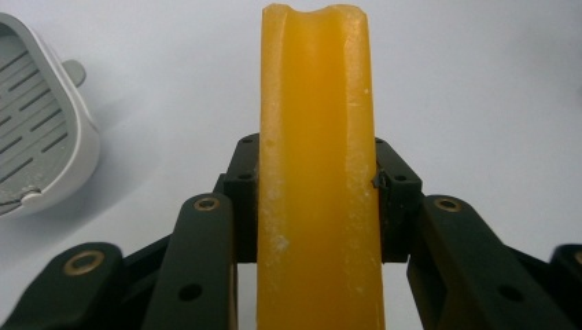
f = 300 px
Given the spot at pixel (290, 256) and the spot at pixel (213, 43), return the one closer to the camera. Answer: spot at pixel (290, 256)
how much behind the pale grey slotted dish at pixel (39, 124) is the spot at pixel (391, 58)
Answer in millimeters. Leave out the unit. Answer: 97
How far is the orange bar at pixel (316, 171) located from the pale grey slotted dish at pixel (39, 124), in millimeters? Leave out the unit. Answer: 187
is the spot at pixel (332, 29) nearer to camera compared to the spot at pixel (120, 241)
Yes or no? Answer: yes
